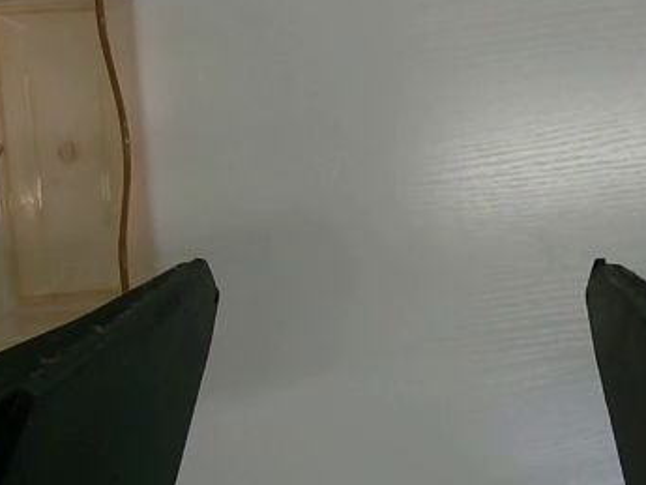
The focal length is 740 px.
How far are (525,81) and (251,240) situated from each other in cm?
16.0

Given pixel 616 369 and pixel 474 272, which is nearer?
pixel 616 369

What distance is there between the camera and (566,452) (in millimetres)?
381

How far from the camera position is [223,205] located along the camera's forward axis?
14.60 inches

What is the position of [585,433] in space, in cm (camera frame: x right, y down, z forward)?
(13.8, 10.1, 38.0)

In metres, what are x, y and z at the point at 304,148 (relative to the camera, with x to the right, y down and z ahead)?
(-0.009, -0.047, 0.367)

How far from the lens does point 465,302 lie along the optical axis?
1.226 feet

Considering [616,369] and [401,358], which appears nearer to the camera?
[616,369]

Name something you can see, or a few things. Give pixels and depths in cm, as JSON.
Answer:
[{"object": "amber tray", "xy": [12, 148], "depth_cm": 36.7}]

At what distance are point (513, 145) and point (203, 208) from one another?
0.159 m

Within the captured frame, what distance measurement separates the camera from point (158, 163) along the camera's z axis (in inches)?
14.55

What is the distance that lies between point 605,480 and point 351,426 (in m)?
0.139

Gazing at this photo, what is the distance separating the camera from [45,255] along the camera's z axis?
0.371m

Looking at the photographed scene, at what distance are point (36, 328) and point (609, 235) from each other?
0.913 ft

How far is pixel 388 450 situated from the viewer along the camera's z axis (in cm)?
38.2

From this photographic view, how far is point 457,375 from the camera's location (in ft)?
1.238

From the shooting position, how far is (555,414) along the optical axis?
0.379 m
